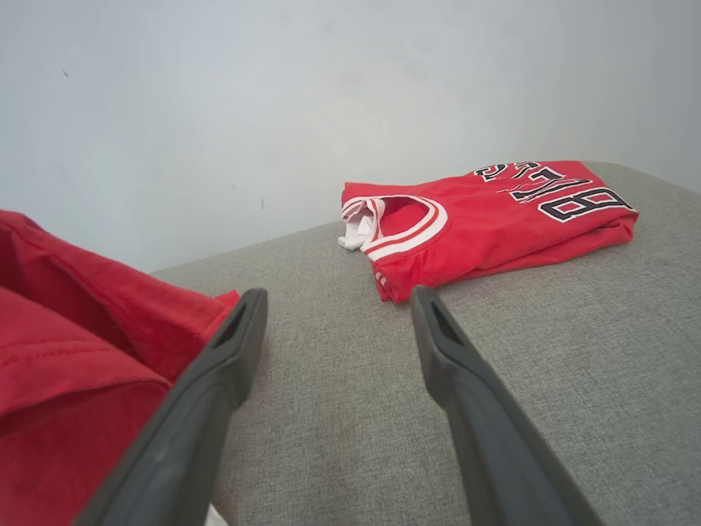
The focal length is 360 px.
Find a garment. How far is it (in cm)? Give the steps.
Location: (523, 214)
Edge pixels: (343, 246), (634, 210)
Size in pixels = sqrt((634 - 343)**2 + (246 - 210)**2) = 293 px
Actual size ~ 22.2 cm
Distance = focal length * actual size / size in pixels = 360 * 22.2 / 293 = 27.3 cm
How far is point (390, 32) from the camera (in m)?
0.454
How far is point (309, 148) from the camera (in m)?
0.512
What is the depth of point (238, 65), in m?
0.456
